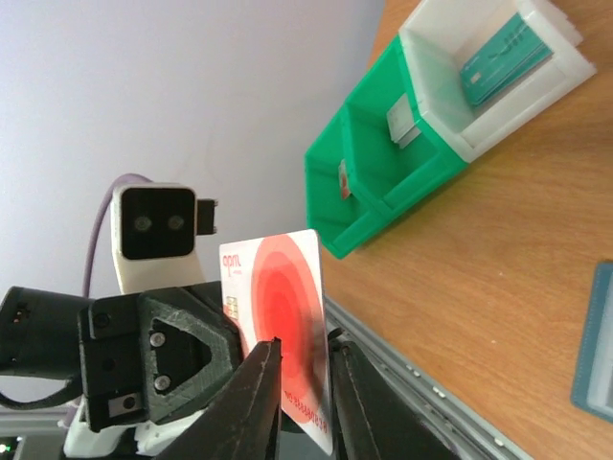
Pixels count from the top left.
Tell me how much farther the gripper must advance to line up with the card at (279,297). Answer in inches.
1.0 in
